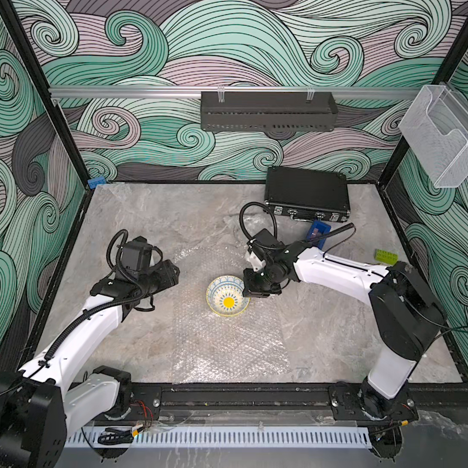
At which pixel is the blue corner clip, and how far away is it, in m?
(93, 183), 1.244 m
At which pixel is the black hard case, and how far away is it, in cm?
(303, 192), 115.8 cm
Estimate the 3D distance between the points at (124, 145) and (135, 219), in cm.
27.9
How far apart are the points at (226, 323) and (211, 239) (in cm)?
29.1
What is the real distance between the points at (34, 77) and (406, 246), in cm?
134.3
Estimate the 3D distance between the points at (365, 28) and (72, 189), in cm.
109.9
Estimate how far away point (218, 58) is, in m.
0.905
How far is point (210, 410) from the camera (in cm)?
74.1
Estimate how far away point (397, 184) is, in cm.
118.5
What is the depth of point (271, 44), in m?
0.878
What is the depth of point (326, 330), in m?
0.865
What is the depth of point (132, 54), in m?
0.908
